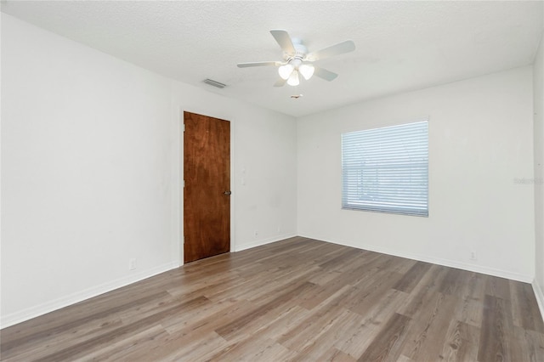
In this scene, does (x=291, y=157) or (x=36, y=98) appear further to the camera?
(x=291, y=157)

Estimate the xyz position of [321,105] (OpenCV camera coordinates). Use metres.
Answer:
(0.94, -1.42, 4.61)

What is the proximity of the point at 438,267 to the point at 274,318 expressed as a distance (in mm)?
2658

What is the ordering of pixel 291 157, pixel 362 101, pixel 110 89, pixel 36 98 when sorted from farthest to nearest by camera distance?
pixel 291 157
pixel 362 101
pixel 110 89
pixel 36 98

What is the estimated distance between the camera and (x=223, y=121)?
4.08 metres

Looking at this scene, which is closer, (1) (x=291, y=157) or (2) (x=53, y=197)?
(2) (x=53, y=197)

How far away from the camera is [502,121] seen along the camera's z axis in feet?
10.3

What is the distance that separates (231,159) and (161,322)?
2.63 meters

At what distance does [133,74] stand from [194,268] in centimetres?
264

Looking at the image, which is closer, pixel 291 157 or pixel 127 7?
pixel 127 7

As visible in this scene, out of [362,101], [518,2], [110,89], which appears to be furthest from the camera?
[362,101]

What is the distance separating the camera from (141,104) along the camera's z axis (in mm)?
3105

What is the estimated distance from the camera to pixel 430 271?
10.9 ft

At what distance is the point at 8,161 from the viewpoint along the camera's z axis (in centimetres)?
213

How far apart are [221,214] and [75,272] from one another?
1.98 meters

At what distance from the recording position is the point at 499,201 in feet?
10.3

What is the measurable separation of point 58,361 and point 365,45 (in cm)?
371

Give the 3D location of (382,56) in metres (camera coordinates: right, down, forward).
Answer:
(1.25, -1.40, 2.76)

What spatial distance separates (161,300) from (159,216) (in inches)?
44.5

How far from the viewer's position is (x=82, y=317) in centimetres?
225

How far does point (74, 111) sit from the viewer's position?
2537 millimetres

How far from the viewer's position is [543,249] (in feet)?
7.85

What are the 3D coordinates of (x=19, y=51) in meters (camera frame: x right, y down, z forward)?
(-2.26, -1.16, 2.20)
